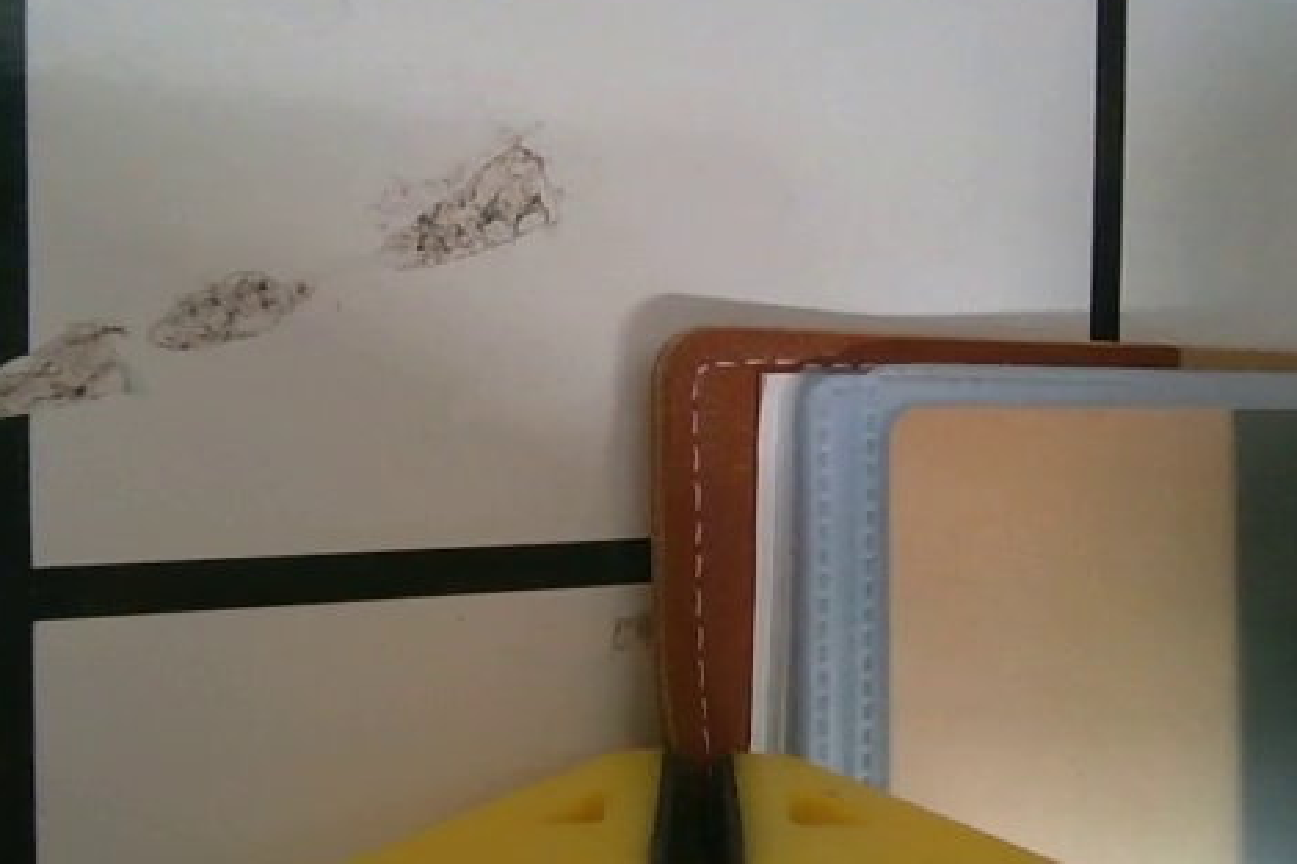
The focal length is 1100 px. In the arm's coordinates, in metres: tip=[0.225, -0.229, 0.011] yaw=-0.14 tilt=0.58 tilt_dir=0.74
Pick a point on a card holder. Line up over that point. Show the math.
Card holder: pixel (691, 539)
Going straight down, the gripper lands at: (701, 804)
Error right in the picture ≈ 0.000 m
Error up in the picture ≈ 0.023 m
Picture right, in the arm's axes = (cos(yaw), sin(yaw)) = (cos(-0.14), sin(-0.14)) = (0.990, -0.140)
Picture up, in the arm's axes = (-sin(yaw), cos(yaw)) = (0.140, 0.990)
Move = error right × picture right + error up × picture up = 0.000 × (0.990, -0.140) + 0.023 × (0.140, 0.990) = (0.003, 0.023) m
Target = tip + move = (0.225, -0.229) + (0.003, 0.023) = (0.228, -0.206) m
Length of the move = √(0.003² + 0.023²) = 0.023 m
Lined up to begin with (within 0.02 m)? 0.023 ≥ 0.02, so no
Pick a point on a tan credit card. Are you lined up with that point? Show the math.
Tan credit card: pixel (1050, 650)
Going straight down, the gripper lands at: (701, 804)
Error right in the picture ≈ 0.032 m
Error up in the picture ≈ 0.013 m
Picture right, in the arm's axes = (cos(yaw), sin(yaw)) = (cos(-0.14), sin(-0.14)) = (0.990, -0.140)
Picture up, in the arm's axes = (-sin(yaw), cos(yaw)) = (0.140, 0.990)
Move = error right × picture right + error up × picture up = 0.032 × (0.990, -0.140) + 0.013 × (0.140, 0.990) = (0.034, 0.008) m
Target = tip + move = (0.225, -0.229) + (0.034, 0.008) = (0.259, -0.221) m
Length of the move = √(0.034² + 0.008²) = 0.035 m
Lined up (within 0.02 m)? 0.035 ≥ 0.02, so no
